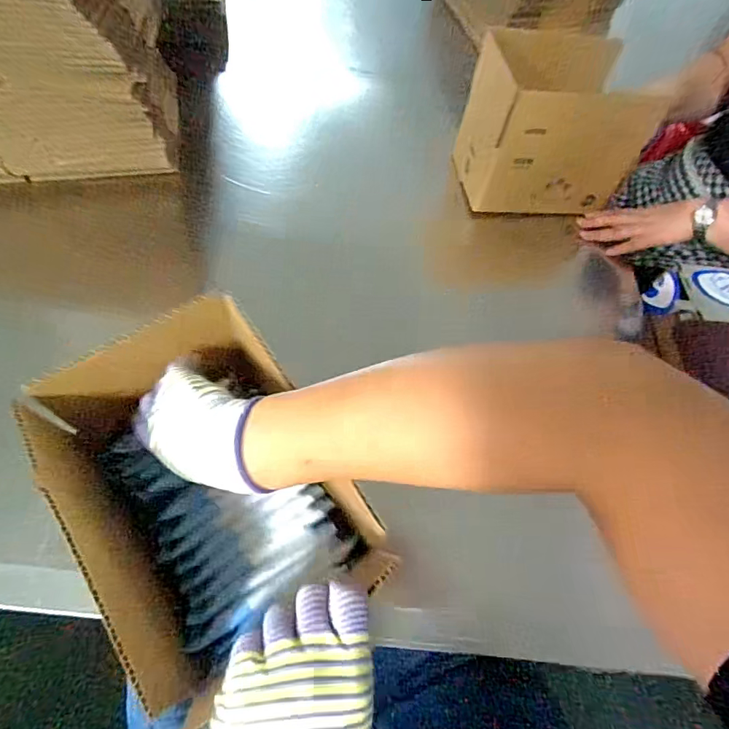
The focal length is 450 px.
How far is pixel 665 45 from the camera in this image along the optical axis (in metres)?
1.240

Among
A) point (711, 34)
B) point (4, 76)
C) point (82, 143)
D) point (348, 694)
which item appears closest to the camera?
point (348, 694)

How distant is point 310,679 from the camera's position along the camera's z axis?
22.5 centimetres

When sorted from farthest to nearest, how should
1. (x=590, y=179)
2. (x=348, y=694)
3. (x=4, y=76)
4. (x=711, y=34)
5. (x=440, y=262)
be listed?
(x=711, y=34)
(x=440, y=262)
(x=590, y=179)
(x=4, y=76)
(x=348, y=694)

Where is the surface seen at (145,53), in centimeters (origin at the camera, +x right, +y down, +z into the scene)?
(-32.3, -45.8, 66.2)

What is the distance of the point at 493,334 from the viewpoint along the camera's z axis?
88.6 cm

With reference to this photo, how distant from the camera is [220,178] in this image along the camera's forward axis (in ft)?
3.429

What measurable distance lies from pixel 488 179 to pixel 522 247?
16.3 cm

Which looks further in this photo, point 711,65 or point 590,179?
point 711,65

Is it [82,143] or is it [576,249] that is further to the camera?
[576,249]

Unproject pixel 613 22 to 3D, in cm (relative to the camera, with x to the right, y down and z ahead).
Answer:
(68.4, -94.1, 123.6)

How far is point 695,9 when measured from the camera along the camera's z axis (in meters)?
1.187

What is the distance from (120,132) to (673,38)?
1.440 m

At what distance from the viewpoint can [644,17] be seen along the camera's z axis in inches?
48.60

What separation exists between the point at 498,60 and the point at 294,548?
2.429ft

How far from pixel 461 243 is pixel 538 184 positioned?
16.4 cm

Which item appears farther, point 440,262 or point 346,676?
point 440,262

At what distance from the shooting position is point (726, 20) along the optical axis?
3.801 ft

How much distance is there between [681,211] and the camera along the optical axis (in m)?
0.729

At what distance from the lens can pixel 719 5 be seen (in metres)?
1.155

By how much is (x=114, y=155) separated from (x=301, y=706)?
2.543 feet

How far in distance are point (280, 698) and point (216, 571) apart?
169mm

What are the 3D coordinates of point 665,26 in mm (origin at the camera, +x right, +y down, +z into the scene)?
(822, -922, 1227)
